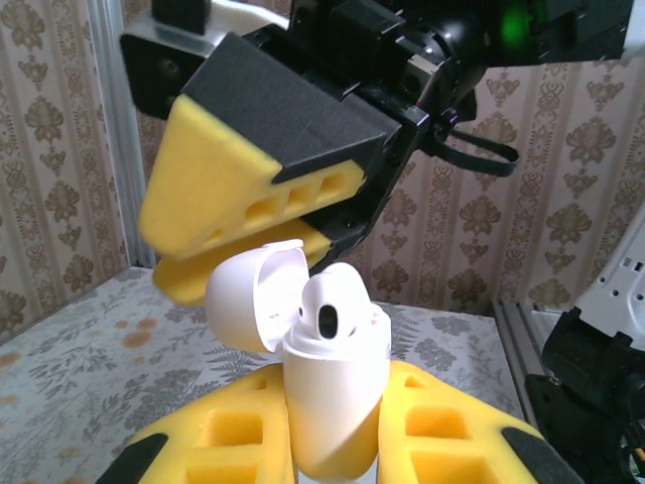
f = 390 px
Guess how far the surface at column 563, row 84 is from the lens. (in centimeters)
57.8 centimeters
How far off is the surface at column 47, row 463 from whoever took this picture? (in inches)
15.2 inches
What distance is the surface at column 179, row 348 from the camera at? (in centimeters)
56.1 centimeters
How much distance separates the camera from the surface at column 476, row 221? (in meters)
0.677 meters
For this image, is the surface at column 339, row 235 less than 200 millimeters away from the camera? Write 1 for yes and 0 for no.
1
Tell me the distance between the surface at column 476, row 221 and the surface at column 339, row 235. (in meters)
0.583 meters
